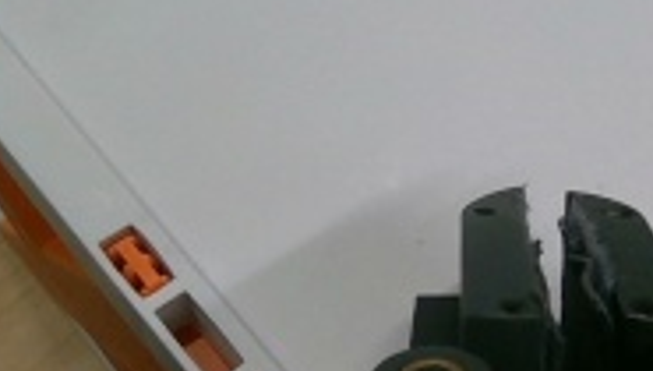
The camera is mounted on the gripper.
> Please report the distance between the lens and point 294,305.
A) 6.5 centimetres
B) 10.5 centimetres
B) 10.5 centimetres
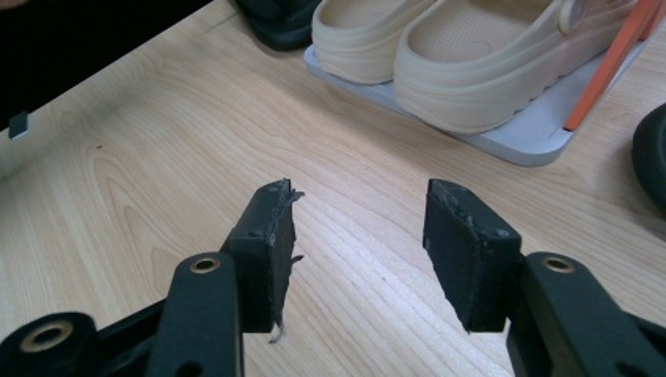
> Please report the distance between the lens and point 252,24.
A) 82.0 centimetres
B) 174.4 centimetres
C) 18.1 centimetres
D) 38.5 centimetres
D) 38.5 centimetres
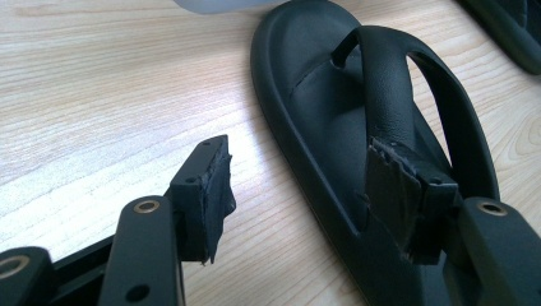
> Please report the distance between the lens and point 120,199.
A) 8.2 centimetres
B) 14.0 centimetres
B) 14.0 centimetres
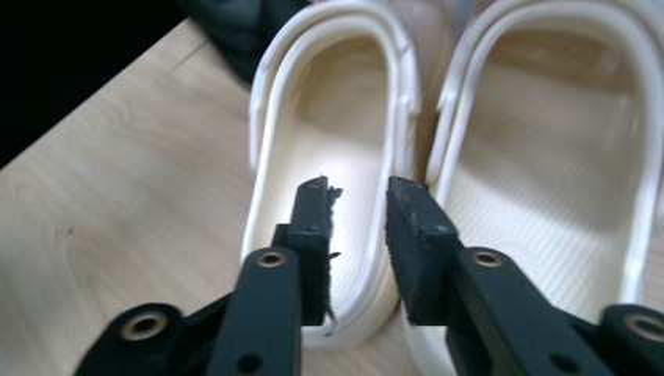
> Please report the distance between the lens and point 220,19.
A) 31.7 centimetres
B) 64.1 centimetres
A) 31.7 centimetres
